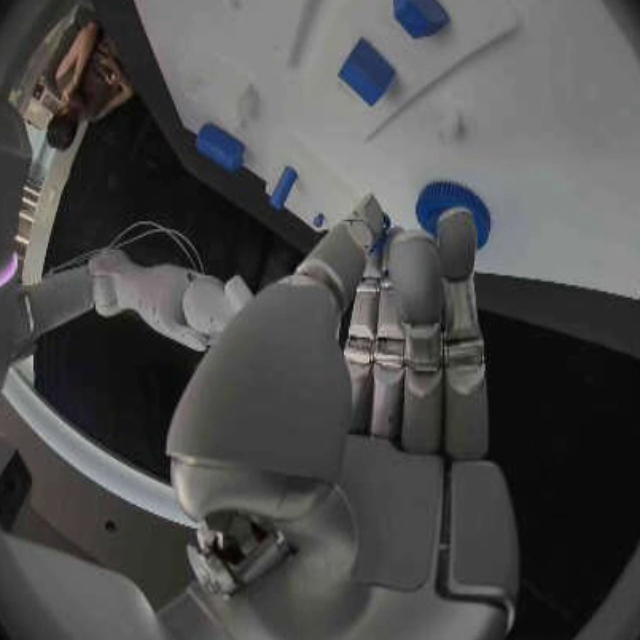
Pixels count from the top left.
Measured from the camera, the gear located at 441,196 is 12.0 centimeters away.
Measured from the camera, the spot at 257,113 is 15.4 centimeters away.
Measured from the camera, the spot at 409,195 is 15.2 centimeters away.
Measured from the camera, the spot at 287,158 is 19.7 centimeters away.
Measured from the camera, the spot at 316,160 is 17.5 centimeters away.
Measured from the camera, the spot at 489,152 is 7.8 centimeters away.
